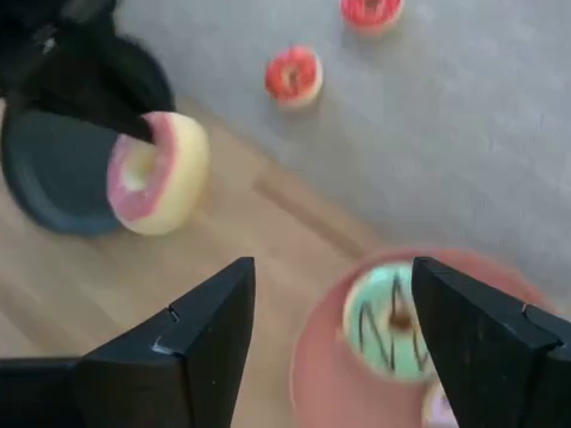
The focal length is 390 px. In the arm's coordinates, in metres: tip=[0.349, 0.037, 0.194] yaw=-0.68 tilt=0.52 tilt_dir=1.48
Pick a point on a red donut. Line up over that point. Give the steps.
Red donut: pixel (295, 69)
Spot straight below the gripper: (399, 255)
Error right in the image ≈ -0.079 m
Error up in the image ≈ 0.150 m
Image right, in the arm's axes = (cos(yaw), sin(yaw)) = (cos(-0.68), sin(-0.68)) = (0.778, -0.629)
Image up, in the arm's axes = (-sin(yaw), cos(yaw)) = (0.629, 0.778)
Move = error right × image right + error up × image up = -0.079 × (0.778, -0.629) + 0.150 × (0.629, 0.778) = (0.033, 0.166) m
Goal = tip + move = (0.349, 0.037) + (0.033, 0.166) = (0.382, 0.203) m
Distance to move = √(0.033² + 0.166²) = 0.169 m
Already lined up (within 0.02 m)? 0.169 ≥ 0.02, so no
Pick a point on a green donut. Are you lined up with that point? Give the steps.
Green donut: pixel (382, 327)
Spot straight below the gripper: (399, 255)
Error right in the image ≈ -0.008 m
Error up in the image ≈ -0.048 m
Image right, in the arm's axes = (cos(yaw), sin(yaw)) = (cos(-0.68), sin(-0.68)) = (0.778, -0.629)
Image up, in the arm's axes = (-sin(yaw), cos(yaw)) = (0.629, 0.778)
Move = error right × image right + error up × image up = -0.008 × (0.778, -0.629) + (-0.048) × (0.629, 0.778) = (-0.036, -0.032) m
Goal = tip + move = (0.349, 0.037) + (-0.036, -0.032) = (0.313, 0.005) m
Distance to move = √((-0.036)² + (-0.032)²) = 0.048 m
Lined up (within 0.02 m)? 0.048 ≥ 0.02, so no
